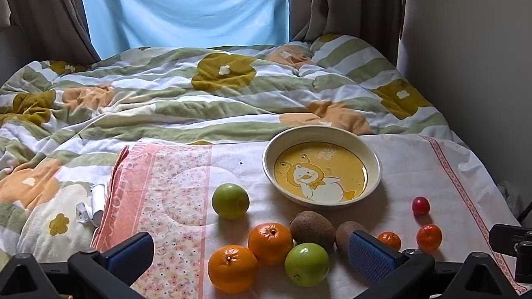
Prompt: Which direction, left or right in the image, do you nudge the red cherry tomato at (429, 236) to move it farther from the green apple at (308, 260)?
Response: right

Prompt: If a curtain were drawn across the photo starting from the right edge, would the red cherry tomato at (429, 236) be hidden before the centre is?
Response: yes

